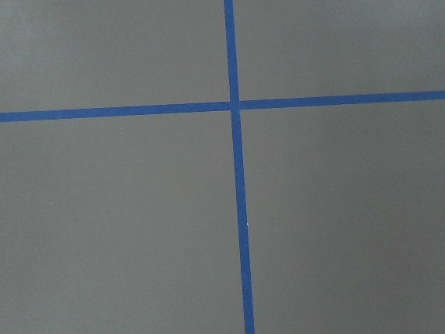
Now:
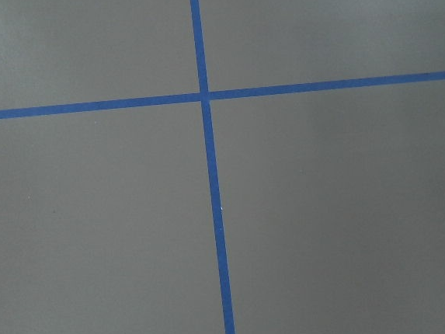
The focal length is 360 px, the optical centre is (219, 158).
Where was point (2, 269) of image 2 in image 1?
[23, 275]
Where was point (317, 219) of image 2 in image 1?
[346, 240]
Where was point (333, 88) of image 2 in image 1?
[372, 102]
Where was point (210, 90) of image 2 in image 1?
[240, 99]
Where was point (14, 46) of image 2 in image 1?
[39, 45]
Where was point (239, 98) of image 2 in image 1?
[271, 108]
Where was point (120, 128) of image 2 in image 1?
[146, 136]
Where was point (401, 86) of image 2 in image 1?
[444, 103]
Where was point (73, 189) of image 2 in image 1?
[96, 196]
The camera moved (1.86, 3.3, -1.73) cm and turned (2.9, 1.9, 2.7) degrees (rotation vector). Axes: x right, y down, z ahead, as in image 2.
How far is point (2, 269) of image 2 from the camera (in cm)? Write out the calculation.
Match in image 1: (23, 275)
Lens distortion: small
With the camera's turn undone = (23, 275) rotated by (-2.9, -1.9, -2.7) degrees = (10, 308)
Shift in y = 308 - 269 = 39 px
Pixels from centre = 308 - 158 = 150 px
Depth = (focal length * move down - pixels from centre * move ahead) / shift = (360 * 3.3 - 150 * (-1.73)) / 39 = (1188 - (-259.5)) / 39 = 1447.5 / 39 = 37.1 cm
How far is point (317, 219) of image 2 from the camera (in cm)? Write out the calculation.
Match in image 1: (346, 240)
Lens distortion: small
With the camera's turn undone = (346, 240) rotated by (-2.9, -1.9, -2.7) degrees = (338, 253)
Shift in y = 253 - 219 = 34 px
Pixels from centre = 253 - 158 = 95 px
Depth = (focal length * move down - pixels from centre * move ahead) / shift = (360 * 3.3 - 95 * (-1.73)) / 34 = (1188 - (-164.35)) / 34 = 1352.35 / 34 = 39.8 cm
